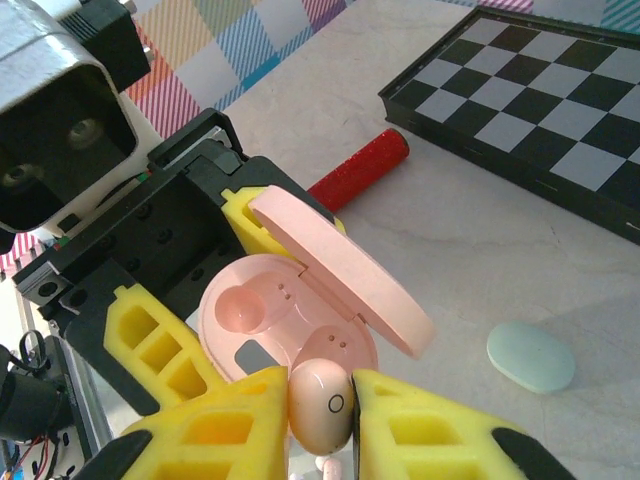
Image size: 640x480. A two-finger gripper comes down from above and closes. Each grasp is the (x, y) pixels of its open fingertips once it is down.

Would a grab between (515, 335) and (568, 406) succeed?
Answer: No

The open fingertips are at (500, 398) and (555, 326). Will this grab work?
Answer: Yes

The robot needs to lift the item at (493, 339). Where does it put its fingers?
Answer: [[504, 394], [549, 328]]

